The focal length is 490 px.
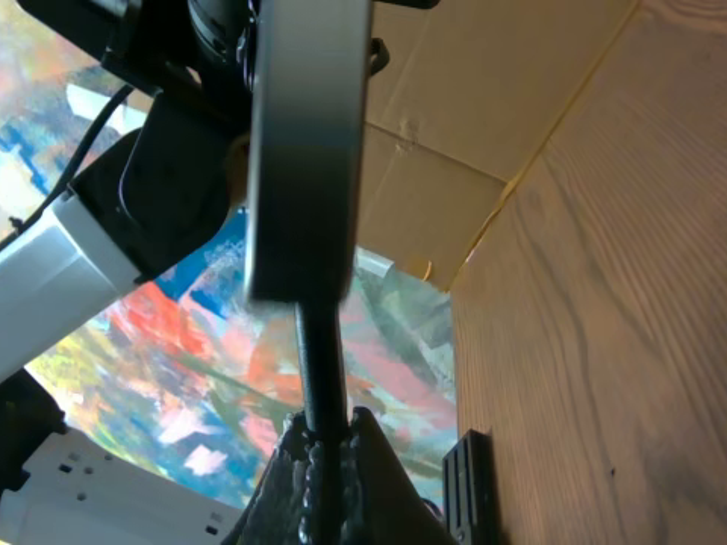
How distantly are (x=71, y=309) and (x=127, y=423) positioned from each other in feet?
3.667

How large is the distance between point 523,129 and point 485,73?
94 mm

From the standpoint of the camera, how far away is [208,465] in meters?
1.213

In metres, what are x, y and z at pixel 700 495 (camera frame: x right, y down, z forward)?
(0.178, 0.119, 0.278)

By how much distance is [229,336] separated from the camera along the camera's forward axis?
989 millimetres

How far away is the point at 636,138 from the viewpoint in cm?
47.7

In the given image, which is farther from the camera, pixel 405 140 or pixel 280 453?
pixel 405 140

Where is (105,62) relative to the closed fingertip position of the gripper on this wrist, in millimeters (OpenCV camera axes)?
(-99, -122, 100)

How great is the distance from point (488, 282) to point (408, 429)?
0.497m

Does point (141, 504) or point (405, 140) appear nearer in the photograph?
point (141, 504)

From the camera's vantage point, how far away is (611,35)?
0.608m

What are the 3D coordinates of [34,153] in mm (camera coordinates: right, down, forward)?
(-604, -219, 843)

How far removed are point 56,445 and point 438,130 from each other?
0.596 m

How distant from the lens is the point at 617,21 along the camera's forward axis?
0.599 meters

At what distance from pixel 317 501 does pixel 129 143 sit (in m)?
0.182

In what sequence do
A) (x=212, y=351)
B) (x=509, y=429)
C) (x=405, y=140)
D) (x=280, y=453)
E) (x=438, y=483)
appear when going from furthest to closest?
(x=438, y=483) > (x=212, y=351) > (x=405, y=140) > (x=509, y=429) > (x=280, y=453)

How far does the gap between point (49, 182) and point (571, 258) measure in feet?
2.912

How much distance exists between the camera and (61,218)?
201 mm

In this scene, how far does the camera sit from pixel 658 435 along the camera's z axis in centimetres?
31.9

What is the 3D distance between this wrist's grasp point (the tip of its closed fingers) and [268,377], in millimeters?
976

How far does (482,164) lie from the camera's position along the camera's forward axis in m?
0.727

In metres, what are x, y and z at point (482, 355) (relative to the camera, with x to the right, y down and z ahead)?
(0.142, 0.100, 0.611)

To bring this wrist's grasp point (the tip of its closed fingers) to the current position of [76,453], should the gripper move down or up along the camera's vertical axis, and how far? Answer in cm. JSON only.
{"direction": "down", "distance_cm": 8.5}

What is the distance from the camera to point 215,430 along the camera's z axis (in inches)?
45.01

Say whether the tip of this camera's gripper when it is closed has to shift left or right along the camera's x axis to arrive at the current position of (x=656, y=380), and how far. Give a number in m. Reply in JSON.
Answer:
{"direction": "right", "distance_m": 0.199}

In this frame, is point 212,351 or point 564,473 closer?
point 564,473

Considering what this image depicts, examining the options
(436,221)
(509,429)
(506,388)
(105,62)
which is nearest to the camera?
(105,62)
